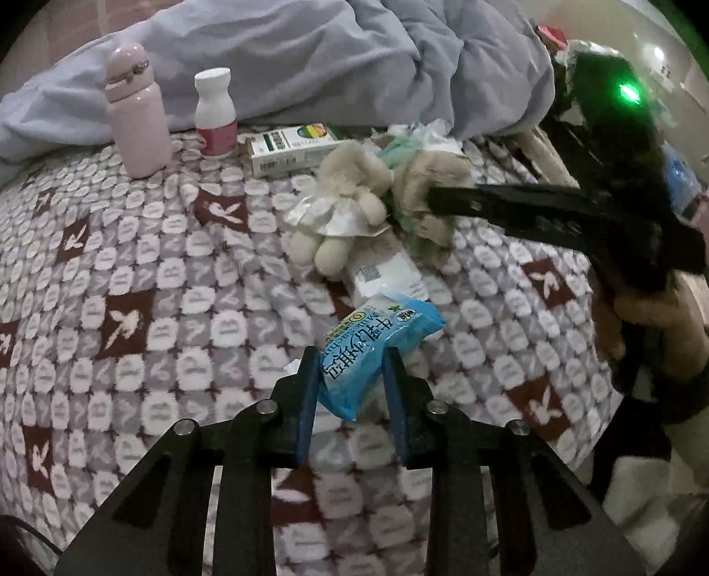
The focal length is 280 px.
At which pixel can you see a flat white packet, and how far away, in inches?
(386, 275), 7 inches

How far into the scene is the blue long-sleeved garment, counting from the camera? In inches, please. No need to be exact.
I don't see a blue long-sleeved garment.

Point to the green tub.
I can't tell, because I don't see any green tub.

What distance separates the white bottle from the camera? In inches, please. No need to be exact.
9 inches

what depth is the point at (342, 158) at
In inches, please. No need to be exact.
7 inches

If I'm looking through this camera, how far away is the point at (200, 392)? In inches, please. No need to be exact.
5 inches

